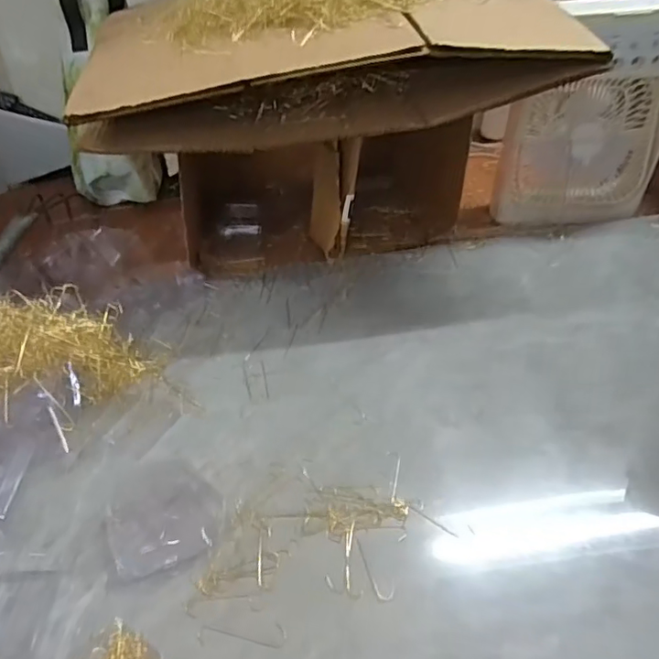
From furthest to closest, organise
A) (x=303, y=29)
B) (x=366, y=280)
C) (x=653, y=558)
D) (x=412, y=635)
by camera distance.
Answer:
(x=366, y=280) > (x=303, y=29) > (x=653, y=558) > (x=412, y=635)

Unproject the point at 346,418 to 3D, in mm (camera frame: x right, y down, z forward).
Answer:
(15, 88, 521)

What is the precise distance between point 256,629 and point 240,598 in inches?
1.04

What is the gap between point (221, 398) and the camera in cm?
54.3

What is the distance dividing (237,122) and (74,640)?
1.649 ft

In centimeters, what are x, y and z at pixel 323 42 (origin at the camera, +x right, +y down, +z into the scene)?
(-0.9, -27.4, 55.1)

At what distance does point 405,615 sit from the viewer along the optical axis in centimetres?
37.8

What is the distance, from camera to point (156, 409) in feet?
1.742

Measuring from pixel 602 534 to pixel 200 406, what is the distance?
1.202ft

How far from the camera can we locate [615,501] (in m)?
0.454

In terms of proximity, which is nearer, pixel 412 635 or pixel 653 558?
pixel 412 635

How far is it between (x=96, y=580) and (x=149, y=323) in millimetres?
318

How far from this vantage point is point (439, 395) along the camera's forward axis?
54.1cm

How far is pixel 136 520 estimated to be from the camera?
0.429 m

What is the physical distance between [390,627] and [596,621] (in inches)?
5.59

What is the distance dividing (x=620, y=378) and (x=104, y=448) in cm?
50.9

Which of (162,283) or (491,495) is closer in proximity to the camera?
(491,495)

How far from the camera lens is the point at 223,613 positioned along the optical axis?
0.378m

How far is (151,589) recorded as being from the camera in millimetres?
388

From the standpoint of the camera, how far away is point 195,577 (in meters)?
0.396

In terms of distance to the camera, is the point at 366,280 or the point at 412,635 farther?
the point at 366,280

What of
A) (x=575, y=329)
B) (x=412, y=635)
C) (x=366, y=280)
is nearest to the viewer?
(x=412, y=635)

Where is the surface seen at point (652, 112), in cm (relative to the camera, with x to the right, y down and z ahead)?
(41.0, -27.4, 76.9)
